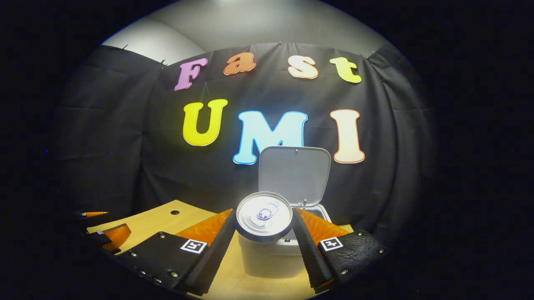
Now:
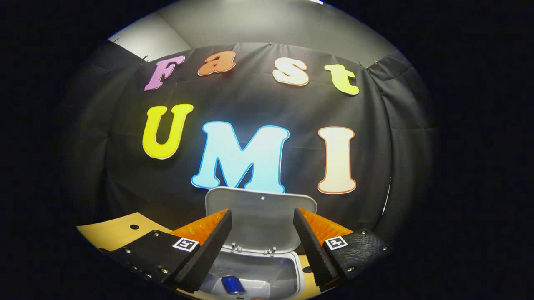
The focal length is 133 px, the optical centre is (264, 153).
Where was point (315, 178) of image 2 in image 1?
[331, 150]
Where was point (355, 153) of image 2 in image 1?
[362, 130]
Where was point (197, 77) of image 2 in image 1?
[224, 76]
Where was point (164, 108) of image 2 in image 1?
[200, 104]
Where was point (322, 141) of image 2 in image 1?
[334, 121]
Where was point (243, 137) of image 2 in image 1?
[271, 121]
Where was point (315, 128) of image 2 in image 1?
[327, 112]
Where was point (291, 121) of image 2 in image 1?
[308, 106]
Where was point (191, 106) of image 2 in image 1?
[225, 101]
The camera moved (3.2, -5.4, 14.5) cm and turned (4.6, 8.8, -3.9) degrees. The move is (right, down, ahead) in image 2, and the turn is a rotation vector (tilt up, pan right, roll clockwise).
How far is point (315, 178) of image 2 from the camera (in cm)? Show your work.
Match in image 1: (331, 150)
Lens distortion: too large to triangulate
Depth ≈ 45.2 cm
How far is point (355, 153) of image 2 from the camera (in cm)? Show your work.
Match in image 1: (362, 130)
Lens distortion: too large to triangulate
Depth ≈ 46.2 cm
